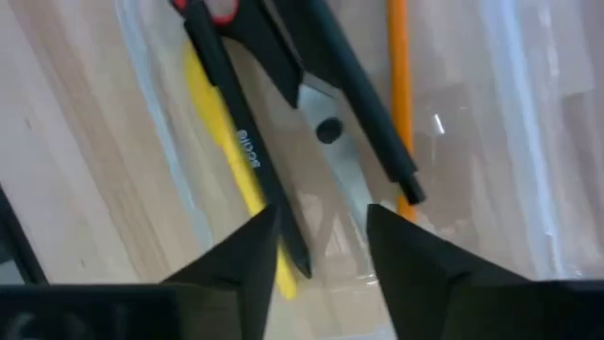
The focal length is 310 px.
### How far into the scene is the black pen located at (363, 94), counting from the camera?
around 11.5 cm

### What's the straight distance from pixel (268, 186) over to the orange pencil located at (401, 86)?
around 7.3 cm

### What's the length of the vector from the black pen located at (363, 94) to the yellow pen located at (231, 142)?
around 6.4 cm

